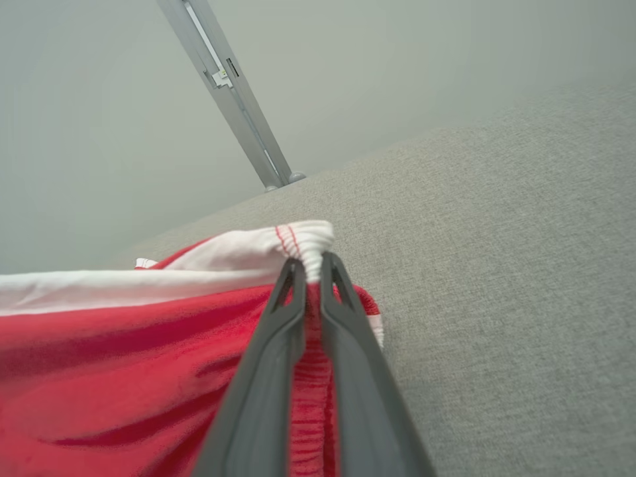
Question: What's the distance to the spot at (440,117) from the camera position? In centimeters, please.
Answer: About 65.6 centimeters.

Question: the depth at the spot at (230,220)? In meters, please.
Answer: About 0.385 meters.

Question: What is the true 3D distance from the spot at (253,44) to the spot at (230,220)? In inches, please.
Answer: About 15.0 inches.

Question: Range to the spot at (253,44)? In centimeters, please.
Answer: About 57.7 centimeters.

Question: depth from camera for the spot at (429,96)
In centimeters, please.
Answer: About 63.5 centimeters.

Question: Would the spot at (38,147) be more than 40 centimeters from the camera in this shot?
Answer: Yes.

